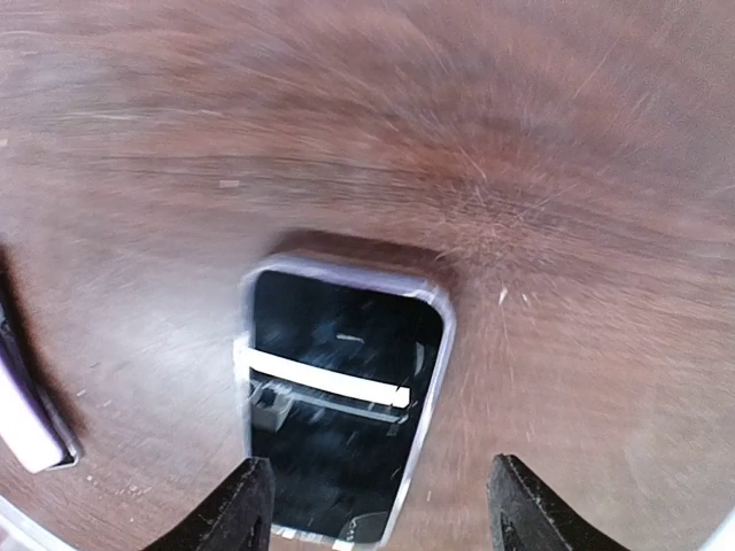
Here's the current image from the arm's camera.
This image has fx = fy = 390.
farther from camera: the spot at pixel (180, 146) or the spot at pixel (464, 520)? The spot at pixel (464, 520) is the more distant one.
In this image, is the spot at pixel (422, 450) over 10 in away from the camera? no
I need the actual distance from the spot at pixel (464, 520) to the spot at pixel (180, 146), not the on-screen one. The distance is about 8.5 in.
